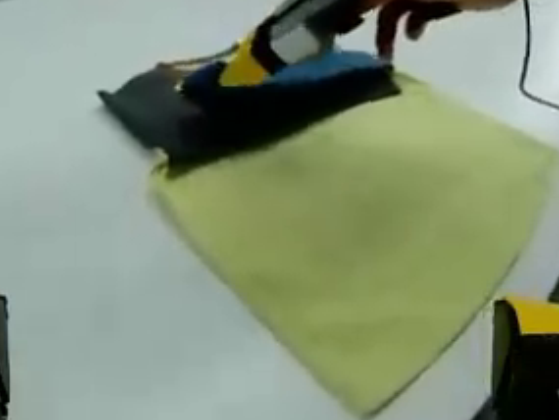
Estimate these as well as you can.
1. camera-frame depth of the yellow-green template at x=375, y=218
31.2 centimeters.
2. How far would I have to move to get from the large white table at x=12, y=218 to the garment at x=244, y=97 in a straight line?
24.7 centimeters.
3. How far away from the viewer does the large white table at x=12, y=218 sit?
27.8 centimeters.
